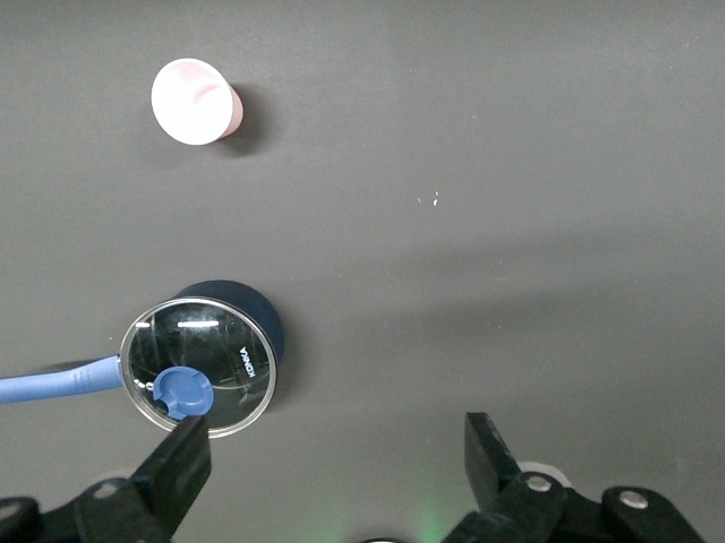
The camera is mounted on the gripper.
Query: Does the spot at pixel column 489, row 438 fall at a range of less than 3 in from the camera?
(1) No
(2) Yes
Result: (1) No
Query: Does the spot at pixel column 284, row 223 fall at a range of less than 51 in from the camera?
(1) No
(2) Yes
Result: (2) Yes
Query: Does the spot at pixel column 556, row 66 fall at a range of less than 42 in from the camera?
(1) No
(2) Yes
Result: (2) Yes
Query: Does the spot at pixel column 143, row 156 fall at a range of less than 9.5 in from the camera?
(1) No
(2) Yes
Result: (1) No
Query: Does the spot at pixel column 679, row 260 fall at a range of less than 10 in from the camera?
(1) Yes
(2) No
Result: (2) No
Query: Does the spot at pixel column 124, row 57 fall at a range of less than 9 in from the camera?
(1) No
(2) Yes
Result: (1) No
